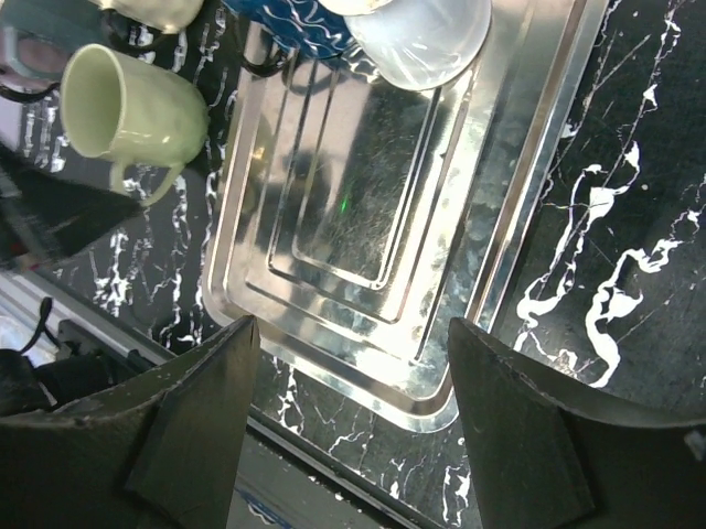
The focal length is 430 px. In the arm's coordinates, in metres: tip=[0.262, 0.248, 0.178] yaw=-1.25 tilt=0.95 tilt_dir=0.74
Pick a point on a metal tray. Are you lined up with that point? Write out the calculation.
Metal tray: at (376, 203)
Spot straight below the gripper: (475, 289)
Gap right in the image ~ -0.073 m
Gap up in the image ~ 0.063 m
Image right, in the arm's axes = (cos(yaw), sin(yaw)) = (cos(-1.25), sin(-1.25)) = (0.315, -0.949)
Image up, in the arm's axes = (-sin(yaw), cos(yaw)) = (0.949, 0.315)
Move = gap right * image right + gap up * image up = -0.073 * (0.315, -0.949) + 0.063 * (0.949, 0.315) = (0.037, 0.089) m
Goal = tip + move = (0.262, 0.248) + (0.037, 0.089) = (0.299, 0.337) m
Length of the move = sqrt(0.037**2 + 0.089**2) = 0.096 m
Lined up (within 0.02 m)? 0.096 >= 0.02, so no
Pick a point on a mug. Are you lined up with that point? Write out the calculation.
Mug: at (128, 110)
Spot straight below the gripper: (475, 289)
Gap right in the image ~ -0.234 m
Gap up in the image ~ 0.135 m
Image right, in the arm's axes = (cos(yaw), sin(yaw)) = (cos(-1.25), sin(-1.25)) = (0.315, -0.949)
Image up, in the arm's axes = (-sin(yaw), cos(yaw)) = (0.949, 0.315)
Move = gap right * image right + gap up * image up = -0.234 * (0.315, -0.949) + 0.135 * (0.949, 0.315) = (0.054, 0.265) m
Goal = tip + move = (0.262, 0.248) + (0.054, 0.265) = (0.316, 0.513) m
Length of the move = sqrt(0.054**2 + 0.265**2) = 0.270 m
Lined up (within 0.02 m)? 0.270 >= 0.02, so no
